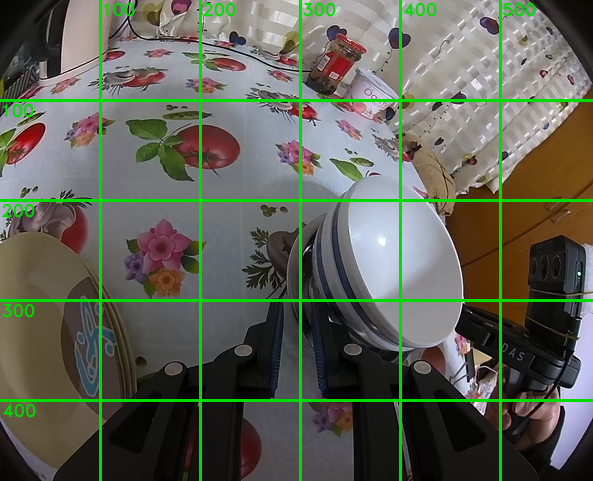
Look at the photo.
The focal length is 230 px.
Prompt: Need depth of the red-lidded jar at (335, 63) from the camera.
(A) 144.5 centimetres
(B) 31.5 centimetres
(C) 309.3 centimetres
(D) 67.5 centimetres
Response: (B) 31.5 centimetres

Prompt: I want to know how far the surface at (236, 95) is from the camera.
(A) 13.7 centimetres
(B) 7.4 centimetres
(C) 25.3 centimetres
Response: (C) 25.3 centimetres

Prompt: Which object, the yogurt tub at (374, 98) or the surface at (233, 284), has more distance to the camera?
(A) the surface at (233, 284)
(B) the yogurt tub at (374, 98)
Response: (B) the yogurt tub at (374, 98)

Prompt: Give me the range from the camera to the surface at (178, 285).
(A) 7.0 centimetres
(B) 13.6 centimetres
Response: (B) 13.6 centimetres

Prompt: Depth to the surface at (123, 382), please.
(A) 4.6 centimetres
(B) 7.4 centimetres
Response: (B) 7.4 centimetres

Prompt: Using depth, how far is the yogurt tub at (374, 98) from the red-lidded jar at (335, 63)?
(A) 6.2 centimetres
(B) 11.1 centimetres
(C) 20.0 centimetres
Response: (B) 11.1 centimetres

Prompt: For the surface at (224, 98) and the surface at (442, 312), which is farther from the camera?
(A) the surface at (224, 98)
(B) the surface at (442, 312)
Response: (A) the surface at (224, 98)

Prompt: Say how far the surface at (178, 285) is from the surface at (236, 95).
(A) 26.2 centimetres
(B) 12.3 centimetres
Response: (A) 26.2 centimetres

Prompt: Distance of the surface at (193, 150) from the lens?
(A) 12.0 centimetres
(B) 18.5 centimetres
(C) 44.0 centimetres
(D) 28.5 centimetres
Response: (B) 18.5 centimetres

